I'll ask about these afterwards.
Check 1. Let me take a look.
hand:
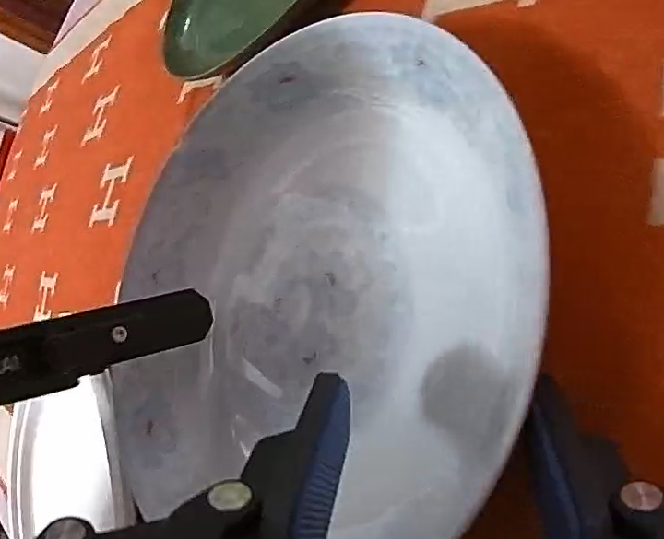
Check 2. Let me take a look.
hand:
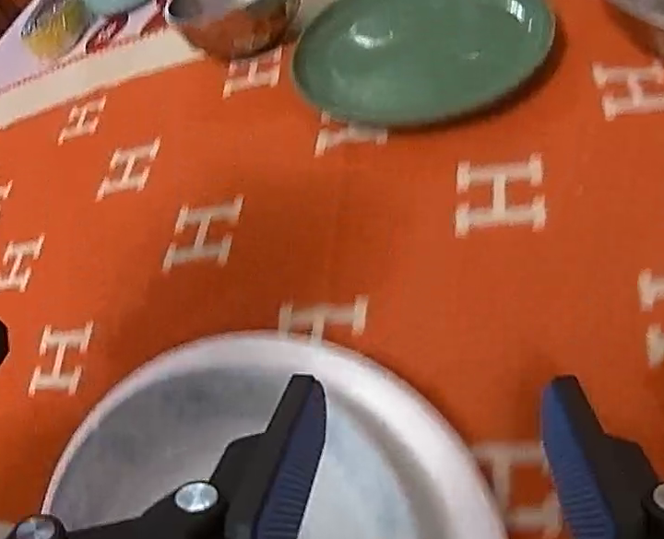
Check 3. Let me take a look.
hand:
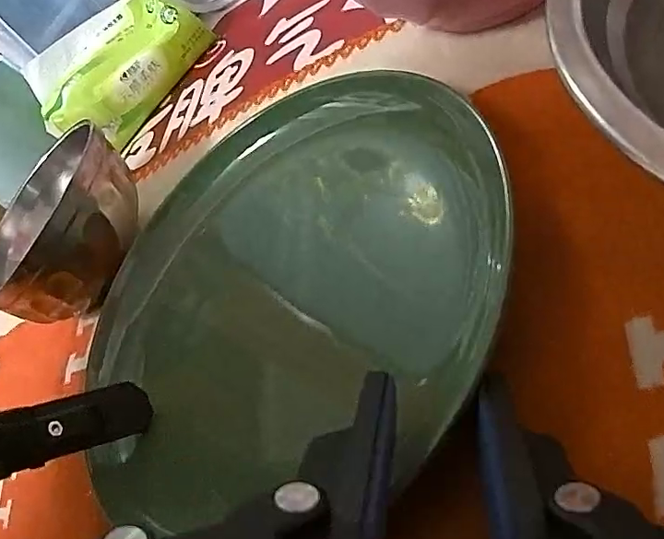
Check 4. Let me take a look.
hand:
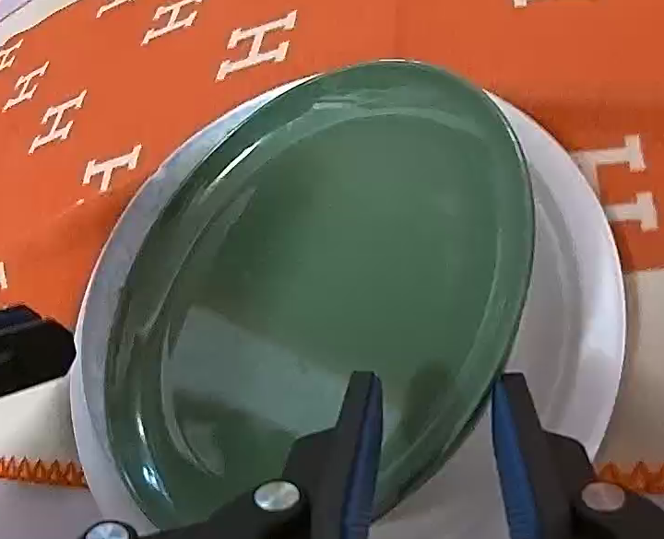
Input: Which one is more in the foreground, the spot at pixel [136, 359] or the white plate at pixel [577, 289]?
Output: the white plate at pixel [577, 289]
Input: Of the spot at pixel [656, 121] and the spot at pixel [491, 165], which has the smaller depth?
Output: the spot at pixel [491, 165]
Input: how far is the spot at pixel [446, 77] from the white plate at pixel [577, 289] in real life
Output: roughly 78 mm
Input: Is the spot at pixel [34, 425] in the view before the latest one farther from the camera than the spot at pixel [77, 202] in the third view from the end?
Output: nope
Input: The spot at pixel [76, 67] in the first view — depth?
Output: roughly 548 mm
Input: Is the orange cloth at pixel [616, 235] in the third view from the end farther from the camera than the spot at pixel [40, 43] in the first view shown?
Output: nope
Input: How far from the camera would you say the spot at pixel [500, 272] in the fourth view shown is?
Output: roughly 125 mm
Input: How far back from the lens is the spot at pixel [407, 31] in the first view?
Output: roughly 143 mm
